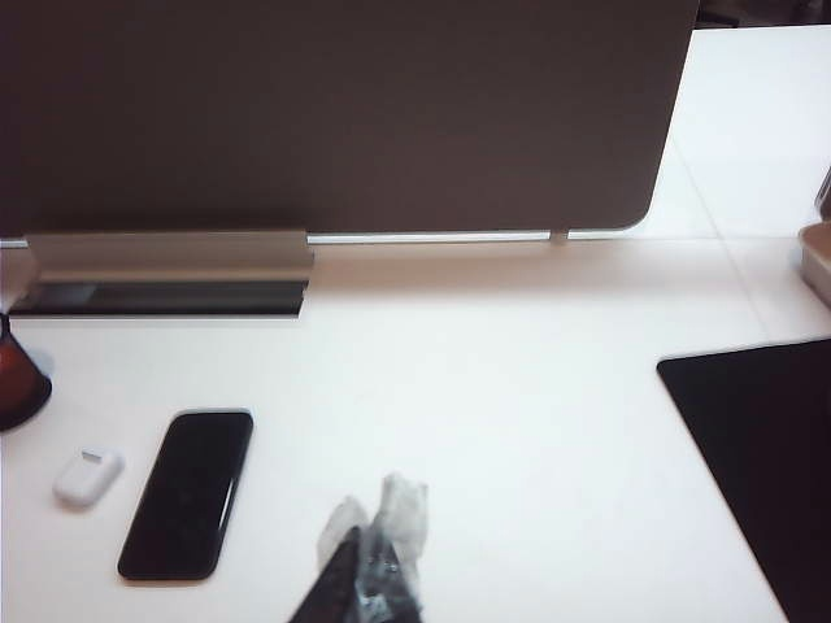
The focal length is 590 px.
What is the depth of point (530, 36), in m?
0.584
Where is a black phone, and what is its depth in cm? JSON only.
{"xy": [190, 493], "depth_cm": 53.6}
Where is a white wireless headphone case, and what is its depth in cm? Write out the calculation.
Position in the image: (87, 476)
Opposite edges: (70, 462), (106, 492)
Apparent span = √((106 − 70)² + (492 − 462)²) = 47 px
True span ≈ 4.6 cm
Distance from the camera = focal length × true span / apparent span = 590 × 4.6 / 47 = 57.7 cm
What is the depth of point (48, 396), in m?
0.644
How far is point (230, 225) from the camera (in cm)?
77.7
